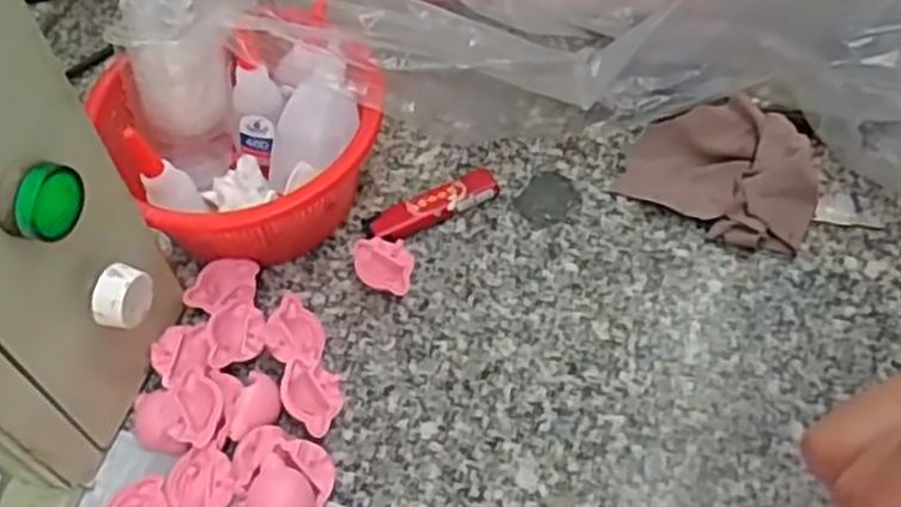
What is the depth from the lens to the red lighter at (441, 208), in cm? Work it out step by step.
Edges: (368, 234), (496, 180)
True span parallel to the image plane ≈ 7.5 cm
Span in pixels = sqrt((496 - 368)^2 + (234 - 180)^2) = 139 px
Focal length ≈ 860 px
Depth = focal length * true span / span in pixels = 860 * 7.5 / 139 = 46.4 cm
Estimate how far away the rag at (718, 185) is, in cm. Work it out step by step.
Edges: (638, 137), (815, 218)
True span parallel to the image plane ≈ 10.3 cm
Span in pixels = sqrt((815 - 638)^2 + (218 - 137)^2) = 195 px
Depth = focal length * true span / span in pixels = 860 * 10.3 / 195 = 45.4 cm
